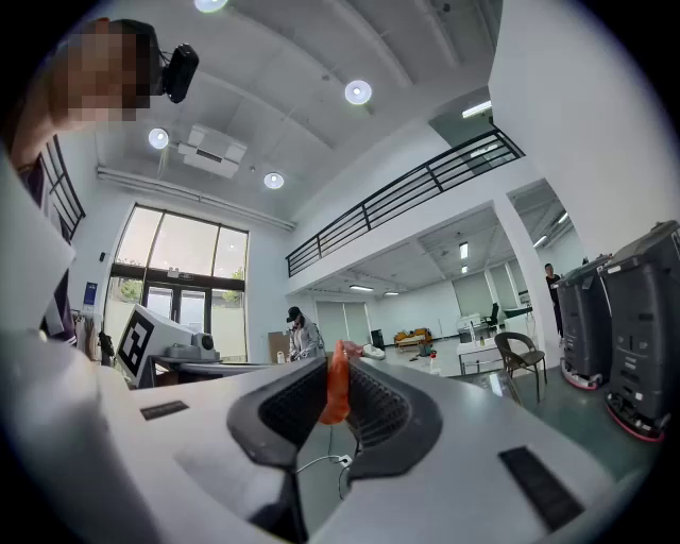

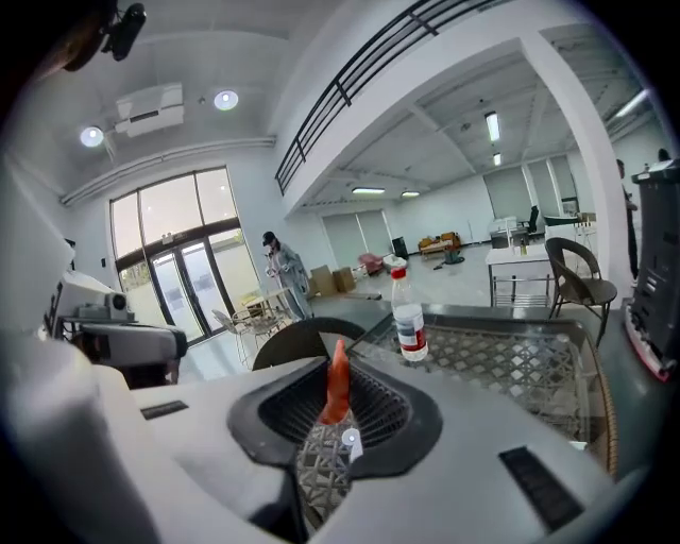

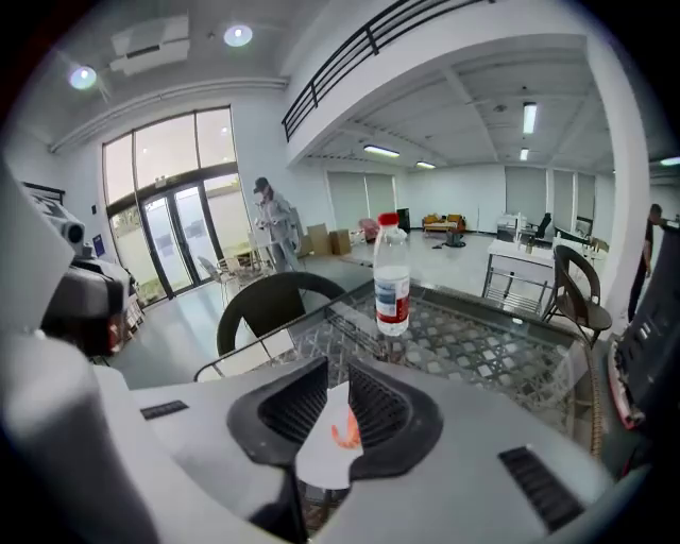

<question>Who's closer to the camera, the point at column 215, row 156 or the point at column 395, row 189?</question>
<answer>The point at column 215, row 156</answer>
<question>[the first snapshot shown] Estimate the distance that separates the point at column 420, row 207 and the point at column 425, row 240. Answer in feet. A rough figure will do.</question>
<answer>3 feet</answer>
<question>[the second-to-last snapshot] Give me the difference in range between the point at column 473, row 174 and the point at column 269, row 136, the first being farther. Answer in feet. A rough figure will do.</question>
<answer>2 feet</answer>
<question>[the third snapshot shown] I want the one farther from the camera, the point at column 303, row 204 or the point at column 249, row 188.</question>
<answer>The point at column 303, row 204</answer>
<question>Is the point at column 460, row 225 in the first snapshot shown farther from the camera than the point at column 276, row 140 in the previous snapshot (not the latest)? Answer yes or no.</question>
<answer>No</answer>
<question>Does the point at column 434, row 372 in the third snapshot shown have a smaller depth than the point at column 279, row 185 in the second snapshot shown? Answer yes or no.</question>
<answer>Yes</answer>
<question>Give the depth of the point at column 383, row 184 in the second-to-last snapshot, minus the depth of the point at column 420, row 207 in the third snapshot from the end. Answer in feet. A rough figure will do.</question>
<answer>6 feet</answer>
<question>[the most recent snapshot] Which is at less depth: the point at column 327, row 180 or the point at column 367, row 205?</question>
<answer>The point at column 327, row 180</answer>
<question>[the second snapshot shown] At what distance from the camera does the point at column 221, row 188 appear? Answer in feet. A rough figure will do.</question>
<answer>11 feet</answer>
